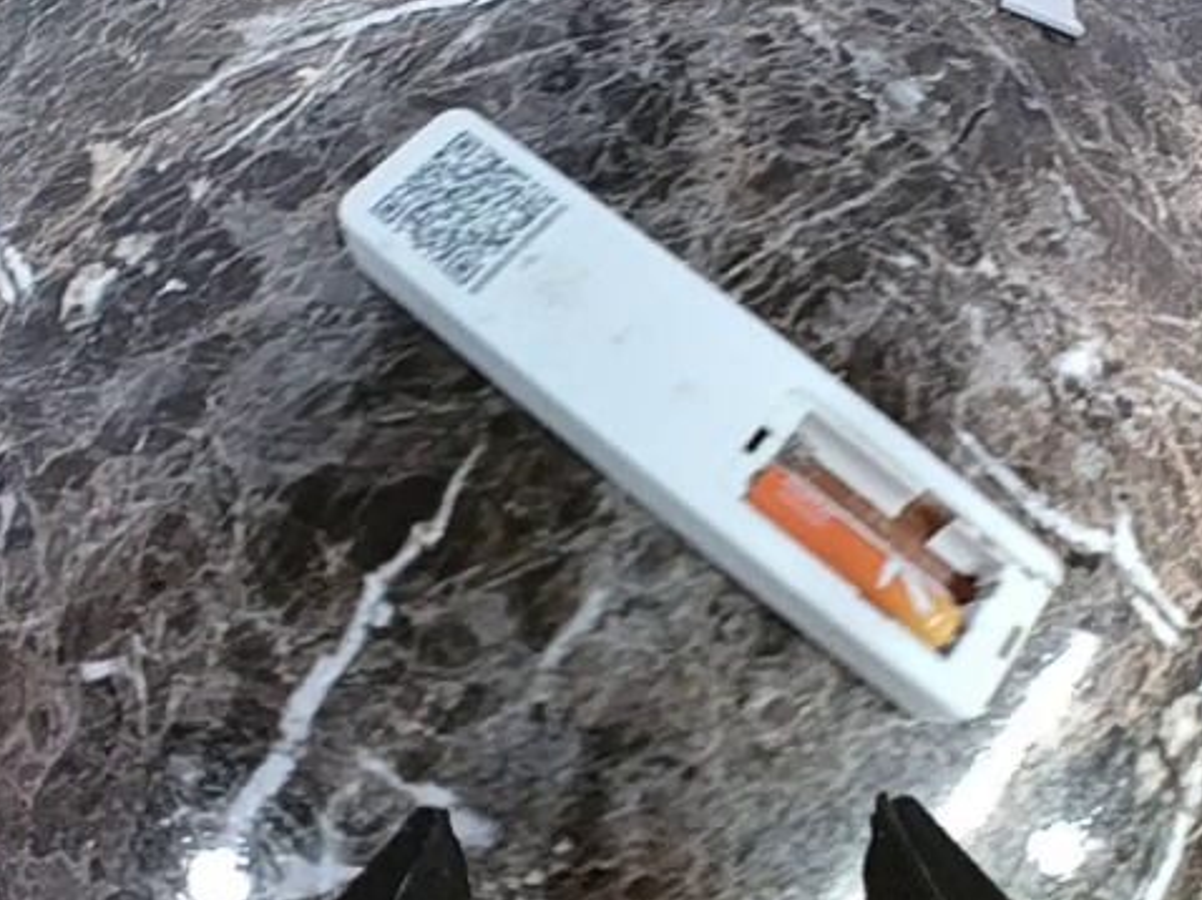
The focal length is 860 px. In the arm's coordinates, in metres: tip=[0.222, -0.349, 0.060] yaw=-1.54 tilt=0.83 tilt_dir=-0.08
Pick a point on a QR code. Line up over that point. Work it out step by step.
QR code: at (471, 209)
Going straight down, the gripper lands at: (631, 809)
Error right in the image ≈ -0.031 m
Error up in the image ≈ 0.105 m
Image right, in the arm's axes = (cos(yaw), sin(yaw)) = (cos(-1.54), sin(-1.54)) = (0.031, -1.000)
Image up, in the arm's axes = (-sin(yaw), cos(yaw)) = (1.000, 0.031)
Move = error right * image right + error up * image up = -0.031 * (0.031, -1.000) + 0.105 * (1.000, 0.031) = (0.104, 0.034) m
Target = tip + move = (0.222, -0.349) + (0.104, 0.034) = (0.326, -0.315) m
Length of the move = sqrt(0.104^2 + 0.034^2) = 0.109 m
Lined up to begin with (within 0.02 m)? 0.109 >= 0.02, so no
